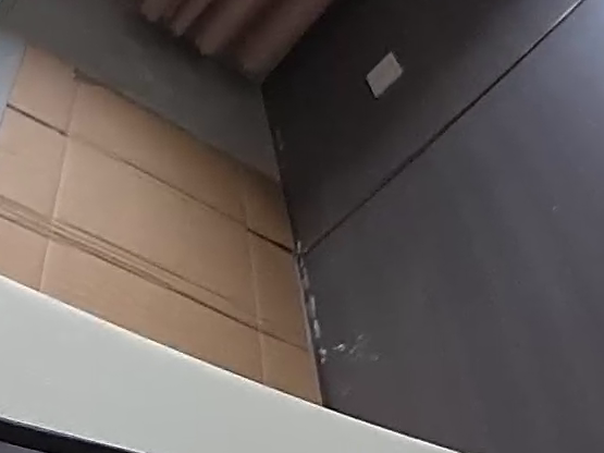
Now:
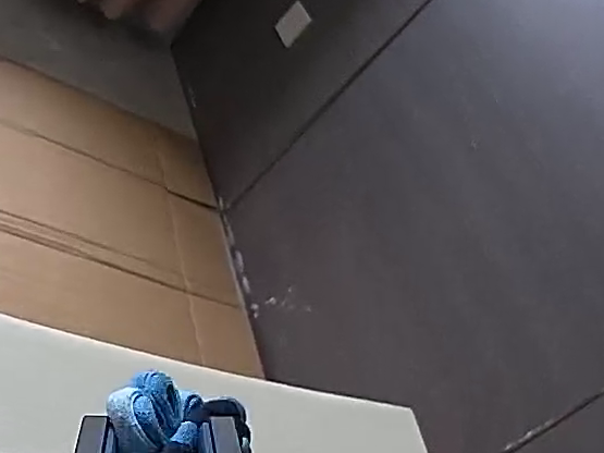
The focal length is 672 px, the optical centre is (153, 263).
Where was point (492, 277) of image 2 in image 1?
[560, 340]
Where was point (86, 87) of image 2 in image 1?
[176, 119]
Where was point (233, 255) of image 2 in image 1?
[306, 298]
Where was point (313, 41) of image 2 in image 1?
[403, 94]
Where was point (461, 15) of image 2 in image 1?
[550, 78]
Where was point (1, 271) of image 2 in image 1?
[78, 289]
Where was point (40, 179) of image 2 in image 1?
[125, 204]
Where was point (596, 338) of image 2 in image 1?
out of view
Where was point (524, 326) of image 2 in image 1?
[586, 391]
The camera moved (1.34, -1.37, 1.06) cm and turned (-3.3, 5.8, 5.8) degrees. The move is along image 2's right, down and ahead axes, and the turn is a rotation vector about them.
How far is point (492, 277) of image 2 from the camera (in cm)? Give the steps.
Match in image 1: (560, 340)
Lens distortion: too large to triangulate
Depth ≈ 85.7 cm
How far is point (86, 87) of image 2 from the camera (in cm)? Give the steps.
Match in image 1: (176, 119)
Lens distortion: small
Without the rotation = (176, 119) rotated by (3.3, -5.8, -5.8) degrees = (91, 79)
Disparity in y = 79 − 87 = -8 px, too small to triangulate
Depth ≈ 146.7 cm
